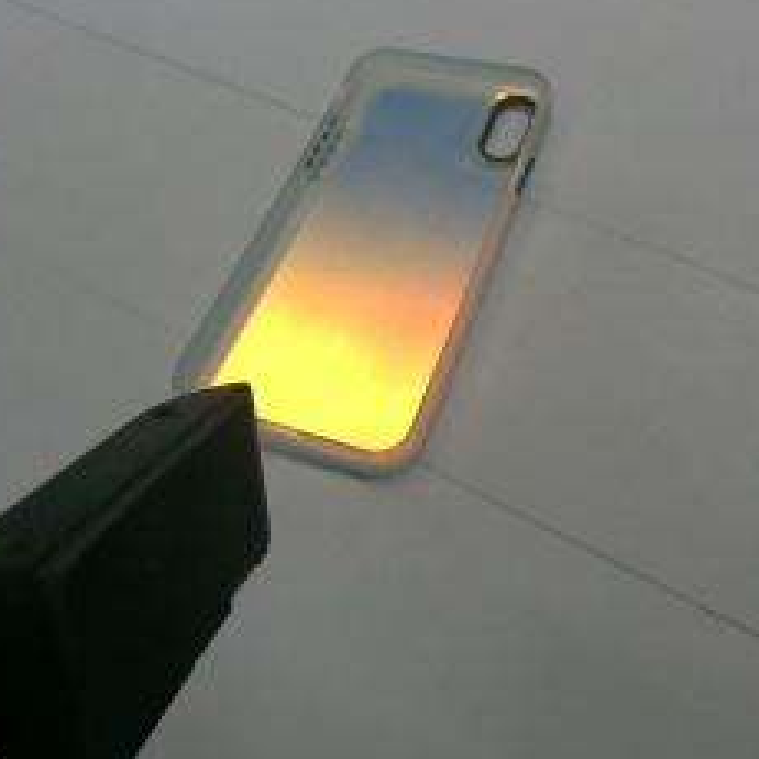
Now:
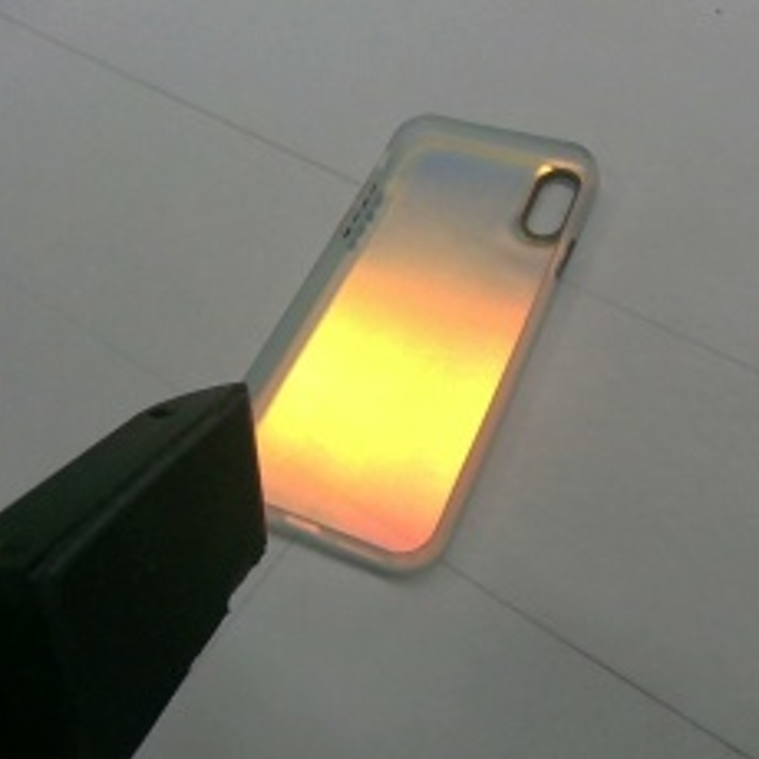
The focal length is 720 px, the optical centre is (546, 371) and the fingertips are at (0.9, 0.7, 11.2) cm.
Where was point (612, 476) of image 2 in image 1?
[578, 374]
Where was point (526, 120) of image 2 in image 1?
[480, 48]
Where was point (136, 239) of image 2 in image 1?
[98, 182]
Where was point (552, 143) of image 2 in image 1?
[507, 70]
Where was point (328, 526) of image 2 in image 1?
[306, 431]
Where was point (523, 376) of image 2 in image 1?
[488, 287]
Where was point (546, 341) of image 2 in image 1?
[508, 254]
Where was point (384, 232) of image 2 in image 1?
[345, 163]
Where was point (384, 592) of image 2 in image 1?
[364, 493]
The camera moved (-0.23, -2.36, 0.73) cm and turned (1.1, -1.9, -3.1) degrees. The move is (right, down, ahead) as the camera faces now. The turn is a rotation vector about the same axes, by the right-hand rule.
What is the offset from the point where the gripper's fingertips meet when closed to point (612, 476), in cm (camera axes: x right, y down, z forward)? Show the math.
Same point in image 1: (578, 374)
Lens distortion: small
Corrected for the turn = (578, 374) rotated by (-1.1, 1.9, 3.1) degrees = (601, 390)
Shift in y = 390 - 476 = -86 px
Pixels from centre = 390 - 371 = 19 px
Depth = (focal length * move down - pixels from centre * move ahead) / shift = (720 * (-2.36) - 19 * 0.73) / (-86) = (-1699.2 - 13.87) / (-86) = -1713.07 / (-86) = 19.9 cm
Right of the camera = (x - centre x) * depth / focal length = (612 - 546) * 19.9 / 720 = 1.8 cm
Down from the camera = (y - centre y) * depth / focal length = (476 - 371) * 19.9 / 720 = 2.9 cm
From the fingertips = (right, down, depth) - fingertips = (1.8, 2.9, 19.9) - (0.9, 0.7, 11.2) = (0.9, 2.2, 8.7) cm
Would the fingertips close on that exact spot? no
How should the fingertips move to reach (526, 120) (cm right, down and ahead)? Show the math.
Same point in image 1: (480, 48)
Lens distortion: small
Corrected for the turn = (480, 48) rotated by (-1.1, 1.9, 3.1) degrees = (521, 63)
Shift in y = 63 - 120 = -57 px
Pixels from centre = 63 - 371 = -308 px
Depth = (focal length * move down - pixels from centre * move ahead) / shift = (720 * (-2.36) - (-308) * 0.73) / (-57) = (-1699.2 - (-224.84)) / (-57) = -1474.36 / (-57) = 25.9 cm
Right of the camera = (x - centre x) * depth / focal length = (526 - 546) * 25.9 / 720 = -0.7 cm
Down from the camera = (y - centre y) * depth / focal length = (120 - 371) * 25.9 / 720 = -9.0 cm
From the fingertips = (right, down, depth) - fingertips = (-0.7, -9.0, 25.9) - (0.9, 0.7, 11.2) = (-1.6, -9.7, 14.7) cm
Would the fingertips close on that exact spot? no
